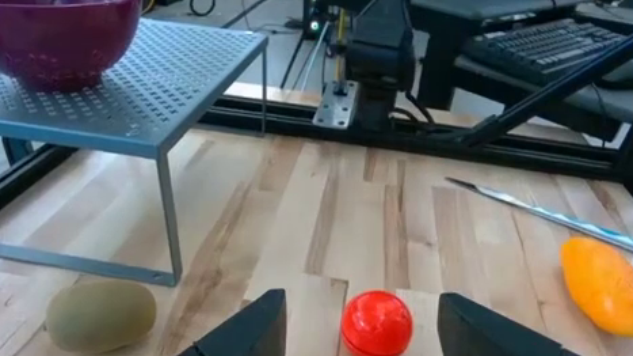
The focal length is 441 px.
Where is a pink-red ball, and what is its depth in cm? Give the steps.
Pixel: (376, 323)
Opposite edges: (340, 326), (412, 326)
Span in pixels = 412 - 340 = 72 px
True span ≈ 5.3 cm
Distance from the camera = focal length × true span / span in pixels = 441 × 5.3 / 72 = 32.5 cm
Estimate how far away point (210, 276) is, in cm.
39.5
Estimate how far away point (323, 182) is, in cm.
53.9
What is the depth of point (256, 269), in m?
0.407
